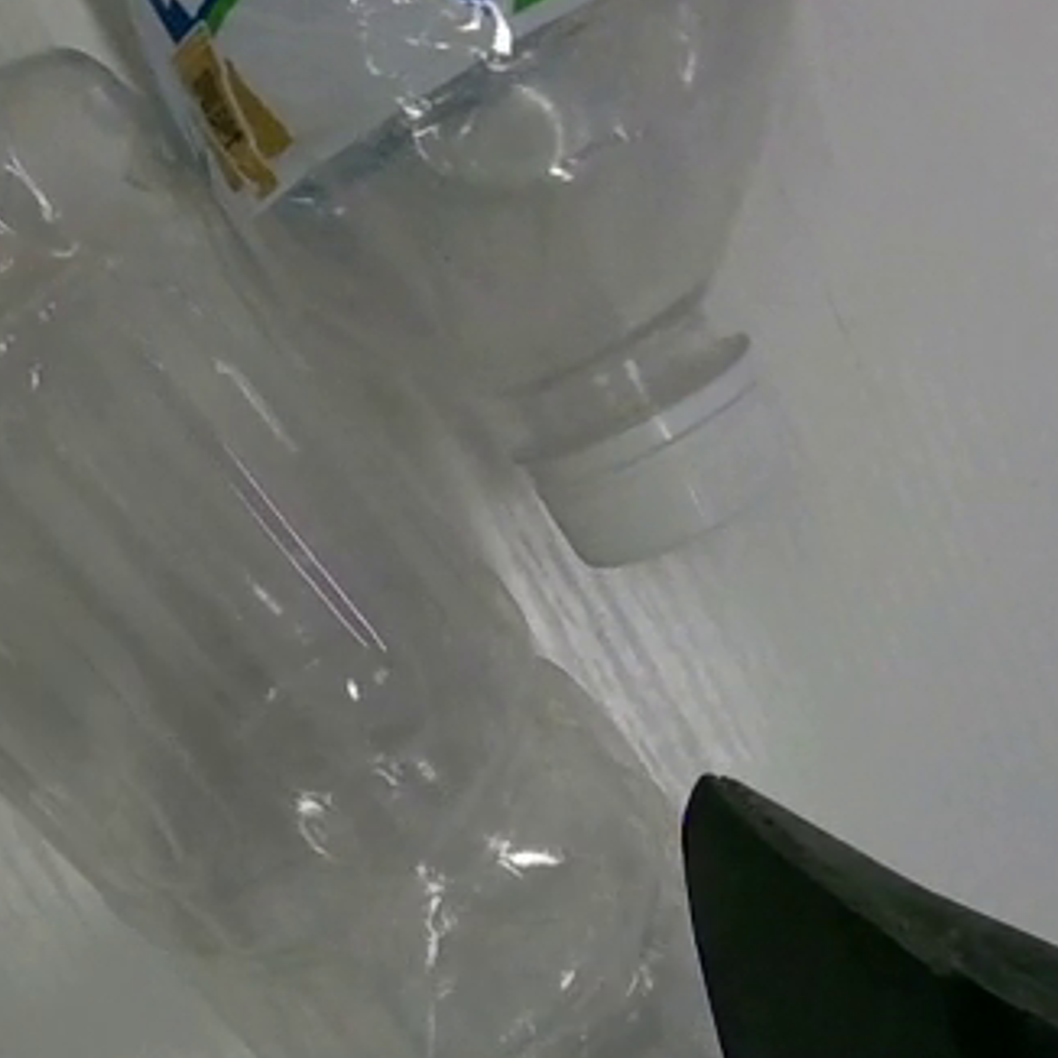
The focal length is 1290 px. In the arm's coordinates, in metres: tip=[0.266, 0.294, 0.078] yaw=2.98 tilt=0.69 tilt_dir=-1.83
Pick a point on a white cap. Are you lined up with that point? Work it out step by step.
White cap: at (650, 475)
Where the gripper would land if lowered vertically: (301, 701)
Error right in the image ~ 0.041 m
Error up in the image ~ 0.037 m
Image right, in the arm's axes = (cos(yaw), sin(yaw)) = (cos(2.98), sin(2.98)) = (-0.987, 0.161)
Image up, in the arm's axes = (-sin(yaw), cos(yaw)) = (-0.161, -0.987)
Move = error right * image right + error up * image up = 0.041 * (-0.987, 0.161) + 0.037 * (-0.161, -0.987) = (-0.046, -0.030) m
Goal = tip + move = (0.266, 0.294) + (-0.046, -0.030) = (0.220, 0.264) m
Distance to move = sqrt((-0.046)**2 + (-0.030)**2) = 0.055 m
Lined up (within 0.02 m)? 0.055 >= 0.02, so no
